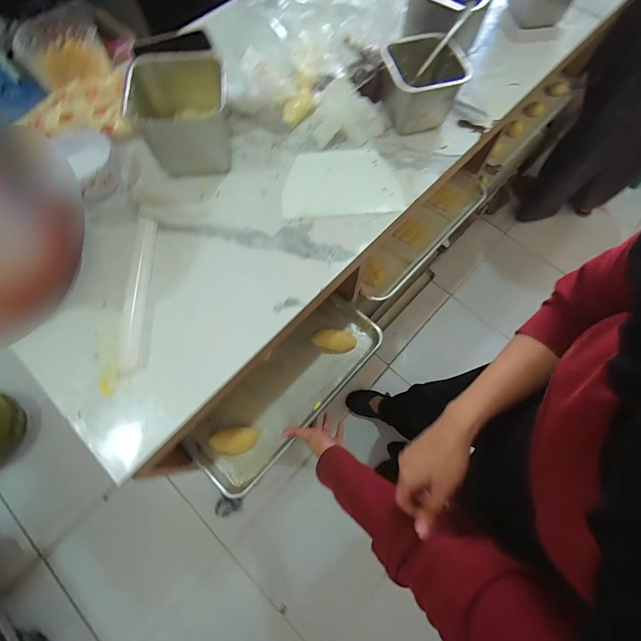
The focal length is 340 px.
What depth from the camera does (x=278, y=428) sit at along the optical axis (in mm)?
630

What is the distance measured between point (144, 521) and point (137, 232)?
1.001 m

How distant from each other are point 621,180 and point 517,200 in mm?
361

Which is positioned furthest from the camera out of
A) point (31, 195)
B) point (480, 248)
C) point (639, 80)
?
point (480, 248)

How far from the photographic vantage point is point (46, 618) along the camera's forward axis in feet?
3.315

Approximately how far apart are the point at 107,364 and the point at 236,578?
95.0cm

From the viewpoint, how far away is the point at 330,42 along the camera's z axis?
602mm

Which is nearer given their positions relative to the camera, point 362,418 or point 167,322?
point 167,322

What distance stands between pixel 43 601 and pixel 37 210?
120.0 cm

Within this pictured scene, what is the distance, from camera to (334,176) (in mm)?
556

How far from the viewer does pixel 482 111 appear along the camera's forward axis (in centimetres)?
60.7

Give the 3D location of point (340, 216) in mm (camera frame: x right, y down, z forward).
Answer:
(31, -161, 535)

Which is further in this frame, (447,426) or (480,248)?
(480,248)

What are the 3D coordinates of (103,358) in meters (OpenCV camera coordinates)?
(-0.289, 0.051, 0.459)

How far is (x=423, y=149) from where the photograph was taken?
0.586m

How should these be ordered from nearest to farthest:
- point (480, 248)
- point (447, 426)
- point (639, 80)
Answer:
point (447, 426) < point (639, 80) < point (480, 248)

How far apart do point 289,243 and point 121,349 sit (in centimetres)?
27.7

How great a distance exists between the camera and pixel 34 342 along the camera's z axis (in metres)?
0.450

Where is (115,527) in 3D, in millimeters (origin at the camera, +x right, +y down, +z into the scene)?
(-646, 655, 1089)

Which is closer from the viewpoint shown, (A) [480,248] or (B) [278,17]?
(B) [278,17]

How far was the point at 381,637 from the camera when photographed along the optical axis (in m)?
1.024

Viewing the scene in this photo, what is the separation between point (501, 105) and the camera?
62.0cm

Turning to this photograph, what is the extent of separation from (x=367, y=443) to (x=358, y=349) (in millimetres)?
627
